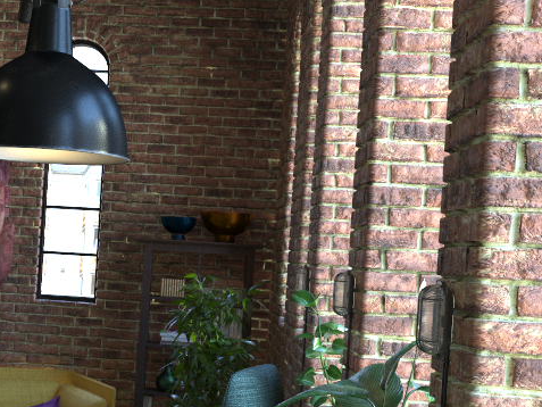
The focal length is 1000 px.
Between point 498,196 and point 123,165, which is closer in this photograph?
point 498,196

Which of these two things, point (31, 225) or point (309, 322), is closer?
point (309, 322)

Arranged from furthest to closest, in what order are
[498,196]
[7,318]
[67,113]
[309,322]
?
[7,318]
[309,322]
[67,113]
[498,196]

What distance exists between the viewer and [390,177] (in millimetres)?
3160

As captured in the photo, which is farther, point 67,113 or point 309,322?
point 309,322

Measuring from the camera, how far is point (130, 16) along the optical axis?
21.9 ft

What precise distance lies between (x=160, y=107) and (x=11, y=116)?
156 inches

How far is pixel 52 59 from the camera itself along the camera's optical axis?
285 centimetres

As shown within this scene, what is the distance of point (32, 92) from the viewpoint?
274 cm

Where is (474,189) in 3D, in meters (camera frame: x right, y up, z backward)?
(0.37, 0.02, -1.98)

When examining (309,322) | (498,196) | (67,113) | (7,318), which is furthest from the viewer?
(7,318)

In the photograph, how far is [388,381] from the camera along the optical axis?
2523mm

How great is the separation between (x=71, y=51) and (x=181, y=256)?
3756 millimetres

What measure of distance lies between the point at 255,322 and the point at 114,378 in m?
1.00

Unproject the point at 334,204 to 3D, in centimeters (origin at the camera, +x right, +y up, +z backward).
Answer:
(26, 0, -437)

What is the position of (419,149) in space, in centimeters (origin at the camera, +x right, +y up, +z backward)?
(44, 16, -316)

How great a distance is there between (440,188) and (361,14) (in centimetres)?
145

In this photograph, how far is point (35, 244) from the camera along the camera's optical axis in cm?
655

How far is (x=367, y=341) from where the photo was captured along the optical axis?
10.2 ft

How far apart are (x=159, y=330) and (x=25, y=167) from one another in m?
1.41

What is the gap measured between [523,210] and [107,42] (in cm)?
507

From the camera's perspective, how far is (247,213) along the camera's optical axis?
262 inches

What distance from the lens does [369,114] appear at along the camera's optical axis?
3.21 m
